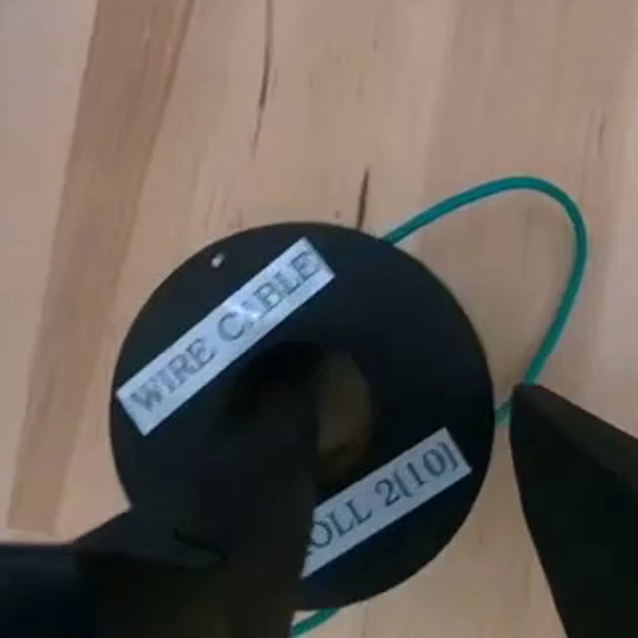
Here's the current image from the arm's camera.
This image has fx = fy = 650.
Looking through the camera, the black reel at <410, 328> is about 106 millimeters away.
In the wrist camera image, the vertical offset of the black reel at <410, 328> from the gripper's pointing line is 15 millimeters up.
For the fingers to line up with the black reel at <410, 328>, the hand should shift 3 millimeters to the left.
